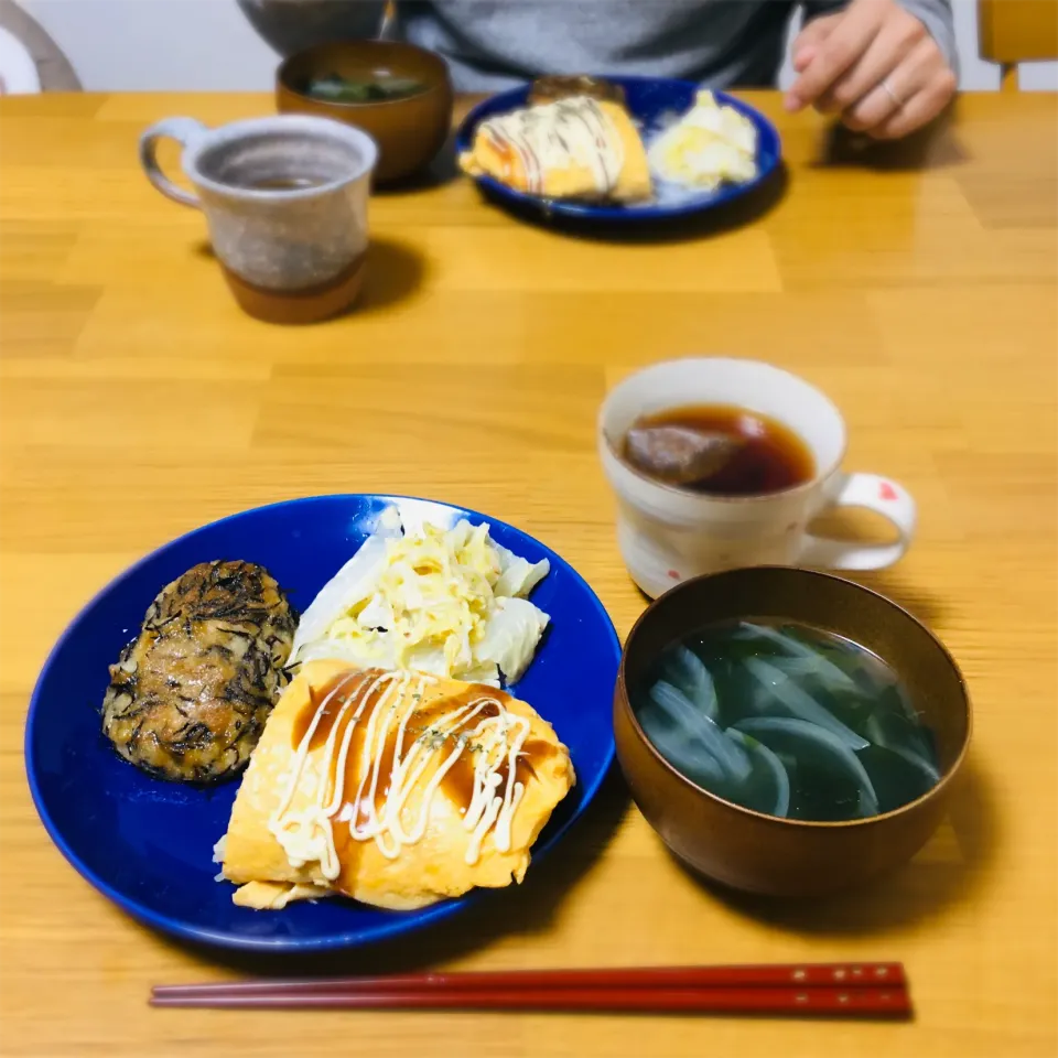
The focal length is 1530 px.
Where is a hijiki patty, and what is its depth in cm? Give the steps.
Location: (202, 673)
Edges: (149, 773), (259, 565)
Size in the image = √((259 − 149)² + (773 − 565)²) = 235 px
Actual size ≈ 8.1 cm
Depth = focal length × actual size / size in the image = 1530 × 8.1 / 235 = 52.7 cm
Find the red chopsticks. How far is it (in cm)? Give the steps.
Location: (580, 990)
Edges: (150, 1001), (905, 990)
Size in the image = √((905 − 150)² + (1001 − 990)²) = 755 px
Actual size ≈ 22.8 cm
Depth = focal length × actual size / size in the image = 1530 × 22.8 / 755 = 46.2 cm
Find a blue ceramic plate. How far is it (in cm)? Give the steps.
Location: (189, 822)
Edges: (39, 809), (603, 611)
Size in the image = √((603 − 39)² + (809 − 611)²) = 598 px
Actual size ≈ 20.0 cm
Depth = focal length × actual size / size in the image = 1530 × 20.0 / 598 = 51.2 cm
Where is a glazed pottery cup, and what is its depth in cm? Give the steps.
Location: (277, 207)
Edges: (193, 119), (358, 293)
Size in the image = √((358 − 193)² + (293 − 119)²) = 240 px
Actual size ≈ 11.3 cm
Depth = focal length × actual size / size in the image = 1530 × 11.3 / 240 = 72.0 cm
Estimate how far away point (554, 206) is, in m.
0.78
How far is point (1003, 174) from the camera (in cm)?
85.9
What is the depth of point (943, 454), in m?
0.65
